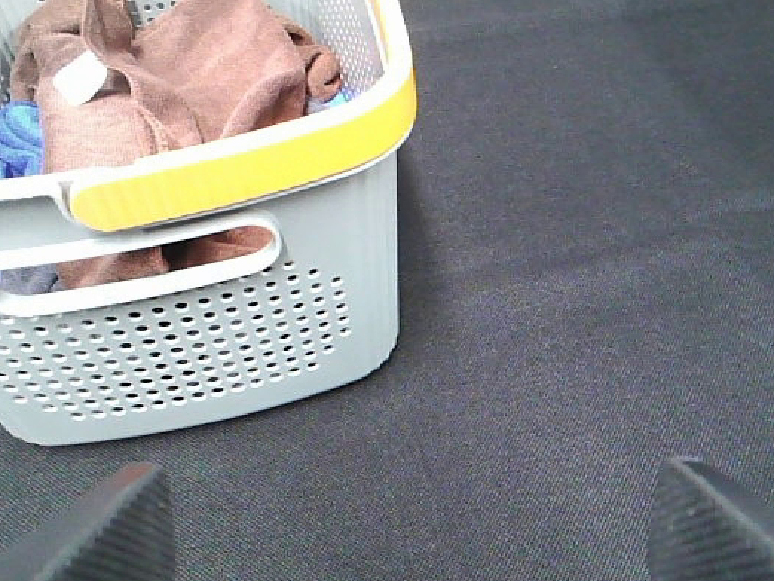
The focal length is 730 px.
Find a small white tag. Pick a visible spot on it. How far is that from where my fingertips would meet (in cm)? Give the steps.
Where the fingertips would meet: at (409, 514), depth ≈ 12.1 cm
Small white tag: at (76, 82), depth ≈ 47.4 cm
Ahead = object depth - fingertip depth = 47.4 - 12.1 = 35.3 cm
Right of the fingertips ≈ -21.3 cm
Down from the fingertips ≈ -18.4 cm
Total distance = √(ahead² + right² + down²) = √(35.3² + (-21.3)² + (-18.4)²) = 45.1 cm
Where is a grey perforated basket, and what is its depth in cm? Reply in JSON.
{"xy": [189, 355], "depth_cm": 36.7}
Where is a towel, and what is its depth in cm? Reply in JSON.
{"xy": [95, 138], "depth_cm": 44.7}
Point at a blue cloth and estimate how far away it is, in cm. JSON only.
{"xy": [5, 138], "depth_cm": 47.0}
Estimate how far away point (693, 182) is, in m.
0.541
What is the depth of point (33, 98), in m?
0.530
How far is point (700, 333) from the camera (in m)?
0.452
